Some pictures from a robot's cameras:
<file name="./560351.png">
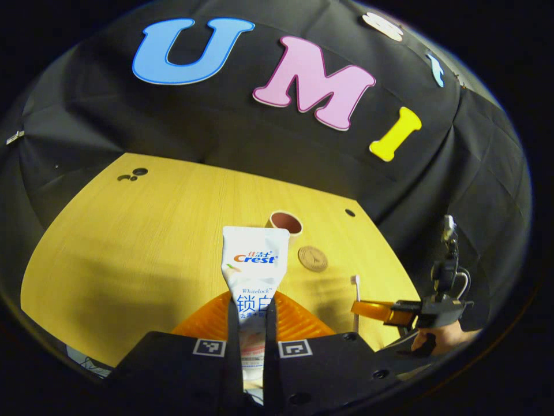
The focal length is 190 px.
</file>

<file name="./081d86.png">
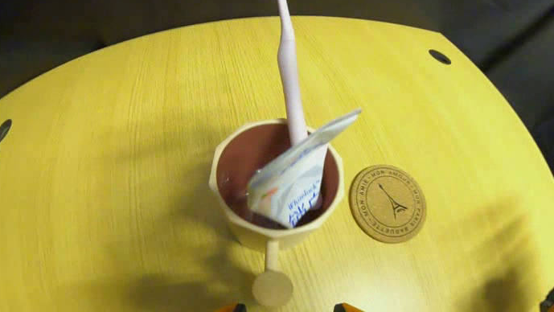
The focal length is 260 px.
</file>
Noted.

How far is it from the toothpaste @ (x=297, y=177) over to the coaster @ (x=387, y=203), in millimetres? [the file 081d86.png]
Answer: 178
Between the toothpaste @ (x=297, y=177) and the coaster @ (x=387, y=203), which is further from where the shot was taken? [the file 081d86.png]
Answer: coaster
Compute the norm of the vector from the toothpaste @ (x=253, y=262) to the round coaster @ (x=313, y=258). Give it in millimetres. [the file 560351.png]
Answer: 371
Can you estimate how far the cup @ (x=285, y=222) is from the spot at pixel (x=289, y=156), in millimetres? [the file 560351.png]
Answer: 350
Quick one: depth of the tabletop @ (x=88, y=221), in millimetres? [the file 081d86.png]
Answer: 207
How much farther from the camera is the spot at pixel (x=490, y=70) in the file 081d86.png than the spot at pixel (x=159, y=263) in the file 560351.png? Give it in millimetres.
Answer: 280
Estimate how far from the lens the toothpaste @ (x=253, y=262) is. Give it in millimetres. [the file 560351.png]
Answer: 126
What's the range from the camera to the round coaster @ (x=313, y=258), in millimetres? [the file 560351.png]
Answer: 463
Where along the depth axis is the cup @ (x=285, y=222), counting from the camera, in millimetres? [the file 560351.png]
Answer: 430
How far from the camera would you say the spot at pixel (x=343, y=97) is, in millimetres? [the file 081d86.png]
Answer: 327
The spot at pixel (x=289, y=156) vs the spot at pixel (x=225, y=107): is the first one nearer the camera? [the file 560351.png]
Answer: no
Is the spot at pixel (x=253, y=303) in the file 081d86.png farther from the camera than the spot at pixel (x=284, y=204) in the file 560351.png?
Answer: no
